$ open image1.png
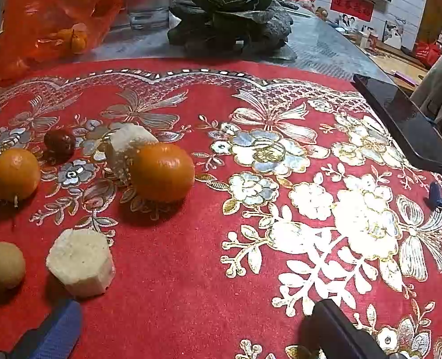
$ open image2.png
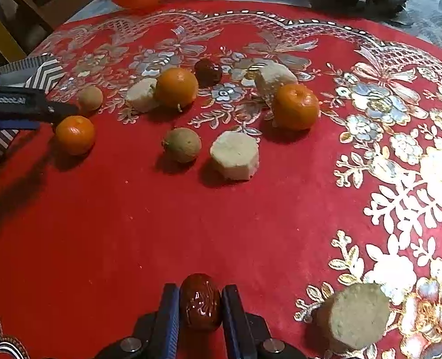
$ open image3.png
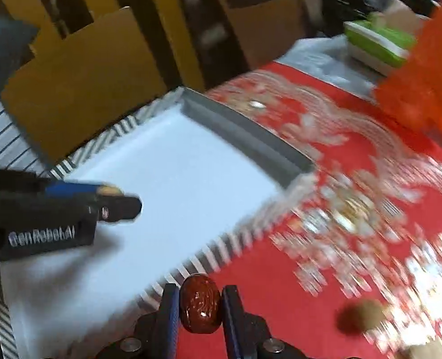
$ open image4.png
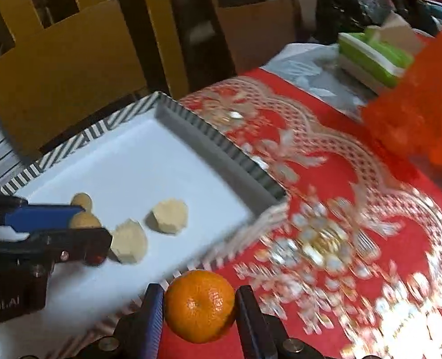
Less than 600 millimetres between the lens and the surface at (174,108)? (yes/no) yes
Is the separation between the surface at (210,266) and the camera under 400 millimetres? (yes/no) yes
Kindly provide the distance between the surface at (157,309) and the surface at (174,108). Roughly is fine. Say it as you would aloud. two hundred sixty-five millimetres
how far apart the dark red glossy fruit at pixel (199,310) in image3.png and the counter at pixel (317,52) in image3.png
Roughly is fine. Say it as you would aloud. five hundred fifteen millimetres
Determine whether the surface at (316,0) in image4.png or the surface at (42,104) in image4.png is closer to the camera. the surface at (42,104) in image4.png
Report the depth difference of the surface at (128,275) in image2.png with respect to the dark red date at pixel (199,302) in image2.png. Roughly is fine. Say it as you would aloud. fifty millimetres
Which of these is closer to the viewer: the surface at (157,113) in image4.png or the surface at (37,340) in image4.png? the surface at (37,340) in image4.png
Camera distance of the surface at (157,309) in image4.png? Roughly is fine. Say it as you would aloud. ninety-seven millimetres
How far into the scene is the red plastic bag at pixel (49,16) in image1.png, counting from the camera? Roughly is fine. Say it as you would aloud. three hundred fifty-two millimetres
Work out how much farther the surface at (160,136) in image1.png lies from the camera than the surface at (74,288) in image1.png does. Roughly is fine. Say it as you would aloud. ninety-three millimetres
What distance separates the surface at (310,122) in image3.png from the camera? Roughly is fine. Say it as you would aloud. three hundred twenty-two millimetres
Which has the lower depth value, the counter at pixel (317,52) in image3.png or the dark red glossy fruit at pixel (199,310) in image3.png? the dark red glossy fruit
